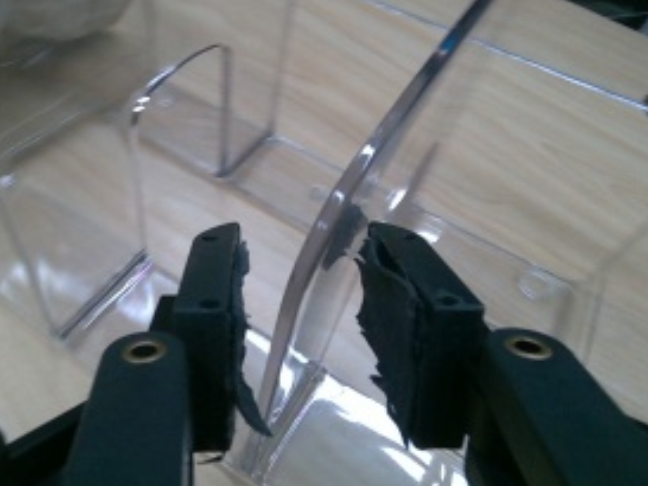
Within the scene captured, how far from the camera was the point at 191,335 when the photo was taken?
0.072 m

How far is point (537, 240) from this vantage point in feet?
0.839

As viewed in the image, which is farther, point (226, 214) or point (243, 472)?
point (226, 214)

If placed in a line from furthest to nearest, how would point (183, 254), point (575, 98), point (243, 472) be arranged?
1. point (575, 98)
2. point (183, 254)
3. point (243, 472)

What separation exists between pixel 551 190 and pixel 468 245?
64 millimetres

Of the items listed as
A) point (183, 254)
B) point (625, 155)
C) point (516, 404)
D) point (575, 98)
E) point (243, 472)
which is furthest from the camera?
point (575, 98)

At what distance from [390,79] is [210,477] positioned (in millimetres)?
245

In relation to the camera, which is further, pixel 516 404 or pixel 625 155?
pixel 625 155

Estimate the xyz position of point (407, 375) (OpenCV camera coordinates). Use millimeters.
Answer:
(12, 21, 83)

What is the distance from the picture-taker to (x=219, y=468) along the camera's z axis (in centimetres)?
16.3

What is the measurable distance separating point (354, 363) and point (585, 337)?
3.97 inches

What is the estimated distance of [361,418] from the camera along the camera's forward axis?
0.598ft

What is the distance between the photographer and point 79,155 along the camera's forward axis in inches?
8.94

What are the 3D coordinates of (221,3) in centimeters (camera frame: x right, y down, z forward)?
(-6.9, -16.2, 33.6)

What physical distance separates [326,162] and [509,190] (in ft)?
0.310

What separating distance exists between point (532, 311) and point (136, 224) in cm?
17.3

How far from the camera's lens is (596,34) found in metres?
0.398

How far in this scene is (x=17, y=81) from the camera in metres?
0.245

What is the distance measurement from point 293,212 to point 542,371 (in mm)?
176

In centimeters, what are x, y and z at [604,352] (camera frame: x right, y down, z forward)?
(11.1, 4.4, 22.3)

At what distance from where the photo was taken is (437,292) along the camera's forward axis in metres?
0.080

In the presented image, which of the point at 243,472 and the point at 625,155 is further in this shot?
the point at 625,155

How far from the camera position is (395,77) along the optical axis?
0.318 metres
